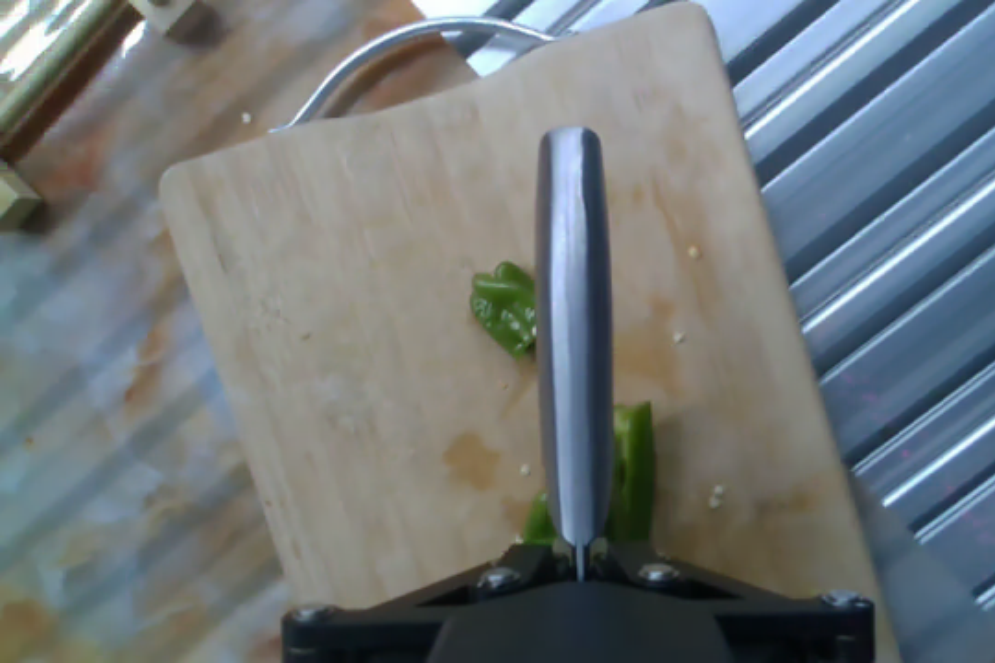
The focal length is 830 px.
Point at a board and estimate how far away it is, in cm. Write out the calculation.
Pixel: (341, 220)
Edge pixels: (247, 457), (788, 297)
Size in the image = √((788 − 247)² + (457 − 297)²) = 564 px
Real size ≈ 23.2 cm
Depth = focal length × real size ÷ size in the image = 830 × 23.2 ÷ 564 = 34.1 cm
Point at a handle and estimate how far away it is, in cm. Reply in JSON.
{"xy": [575, 356], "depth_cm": 15.3}
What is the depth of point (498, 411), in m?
0.342
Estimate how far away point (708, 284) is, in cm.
33.5
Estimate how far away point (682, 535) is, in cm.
34.1
